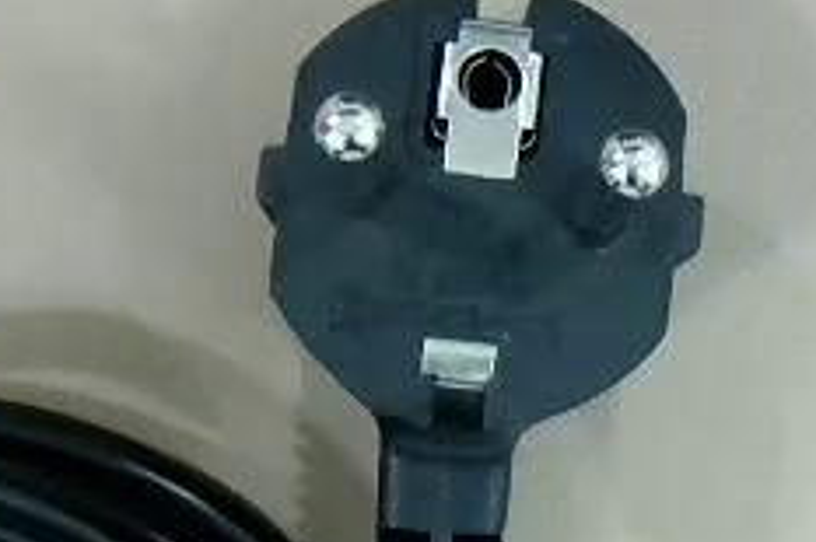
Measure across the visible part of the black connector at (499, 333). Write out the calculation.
Real span ≈ 2.9 cm
Opposite edges: (327, 366), (668, 301)
Span in pixels = √((668 − 327)² + (366 − 301)²) = 347 px
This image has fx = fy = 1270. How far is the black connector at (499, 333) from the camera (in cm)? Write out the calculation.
Distance = focal length × real span ÷ span in pixels = 1270 × 2.9 ÷ 347 = 10.6 cm
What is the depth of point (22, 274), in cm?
13.2
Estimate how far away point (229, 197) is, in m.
0.131
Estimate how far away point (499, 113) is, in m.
0.097
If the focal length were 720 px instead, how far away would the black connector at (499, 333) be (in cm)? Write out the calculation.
Distance = focal length × real span ÷ span in pixels = 720 × 2.9 ÷ 347 = 6.0 cm
